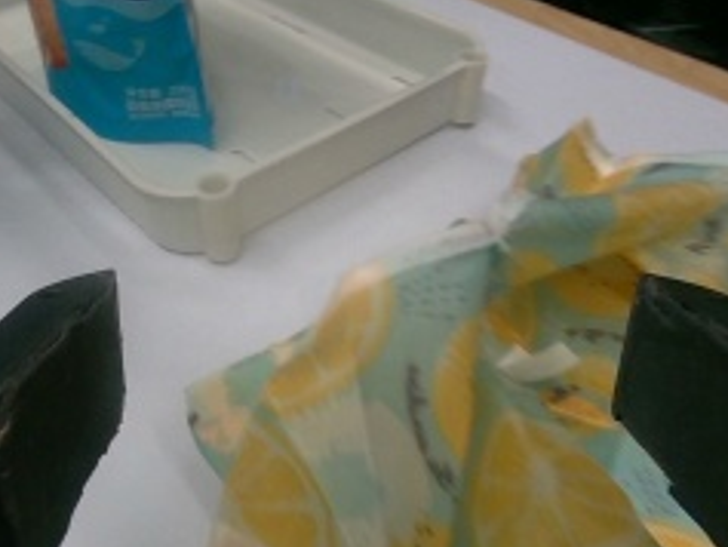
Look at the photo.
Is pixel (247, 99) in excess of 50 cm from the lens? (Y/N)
N
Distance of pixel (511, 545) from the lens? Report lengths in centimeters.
14.8 cm
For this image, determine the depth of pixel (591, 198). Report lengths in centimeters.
20.2 cm
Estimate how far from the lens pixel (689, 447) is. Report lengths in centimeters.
8.5 cm
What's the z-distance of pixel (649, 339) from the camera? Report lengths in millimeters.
92 mm
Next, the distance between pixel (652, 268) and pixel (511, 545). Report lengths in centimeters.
12.8 cm
